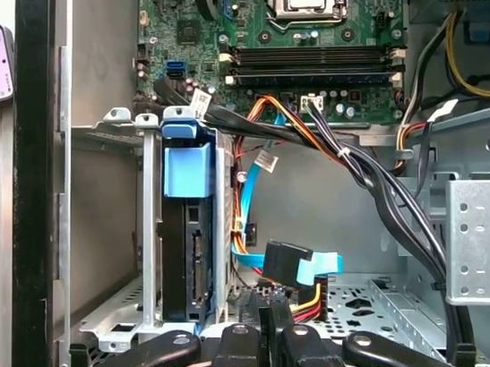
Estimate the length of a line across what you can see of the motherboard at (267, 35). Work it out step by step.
Actual size ~ 24.3 cm
Opposite edges: (139, 35), (404, 35)
Apparent size = 404 - 139 = 265 px
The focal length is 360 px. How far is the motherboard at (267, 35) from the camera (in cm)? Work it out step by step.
Depth = focal length * actual size / apparent size = 360 * 24.3 / 265 = 33.0 cm
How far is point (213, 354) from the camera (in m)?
0.105
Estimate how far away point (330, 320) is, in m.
0.254
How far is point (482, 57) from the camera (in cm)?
32.0
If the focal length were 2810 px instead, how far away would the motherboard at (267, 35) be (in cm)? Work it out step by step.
Depth = focal length * actual size / apparent size = 2810 * 24.3 / 265 = 257.7 cm
